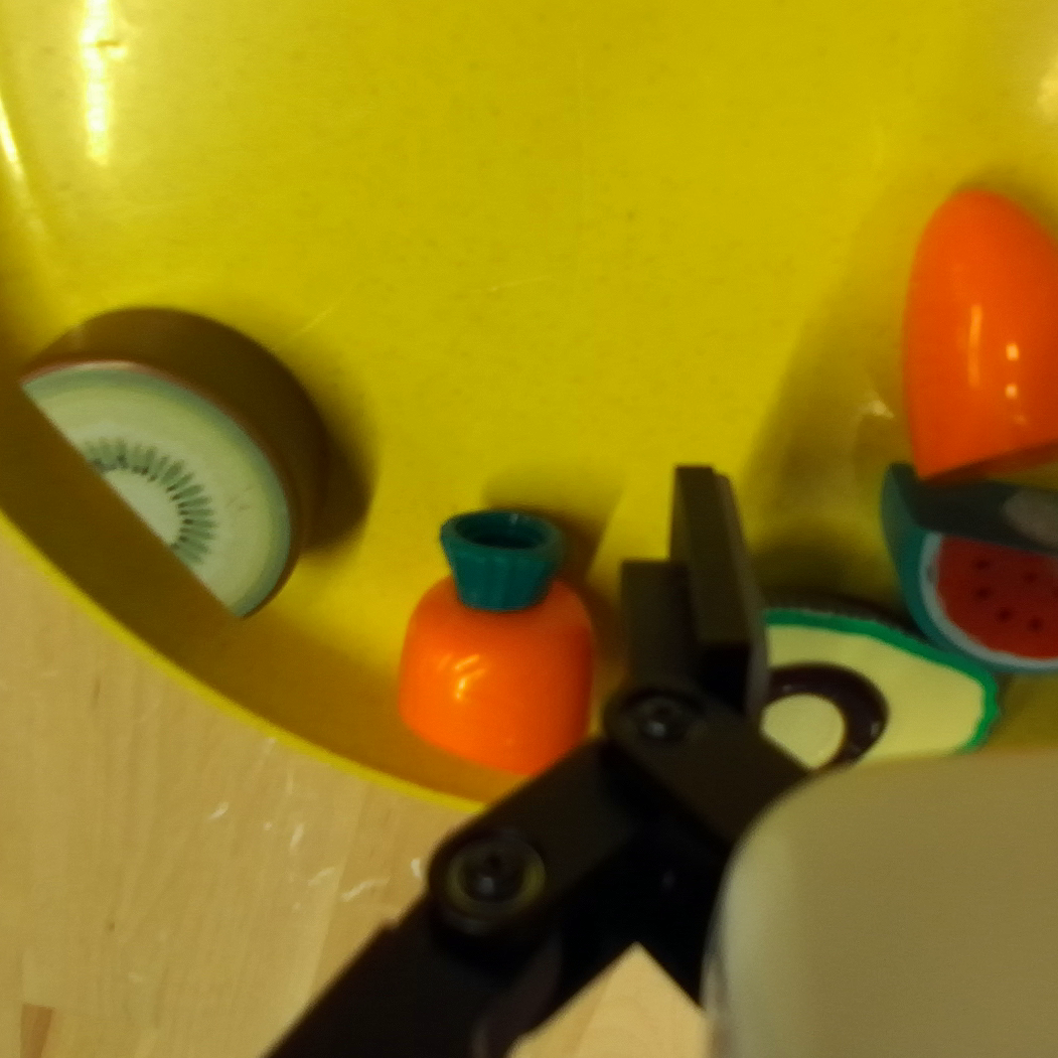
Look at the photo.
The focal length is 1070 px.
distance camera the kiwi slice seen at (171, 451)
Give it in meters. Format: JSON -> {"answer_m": 0.162}
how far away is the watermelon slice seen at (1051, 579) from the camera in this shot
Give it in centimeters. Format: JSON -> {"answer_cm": 17.1}
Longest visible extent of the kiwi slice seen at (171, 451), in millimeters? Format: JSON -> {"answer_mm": 43}
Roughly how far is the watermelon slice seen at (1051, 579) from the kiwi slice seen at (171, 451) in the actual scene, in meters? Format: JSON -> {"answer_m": 0.139}
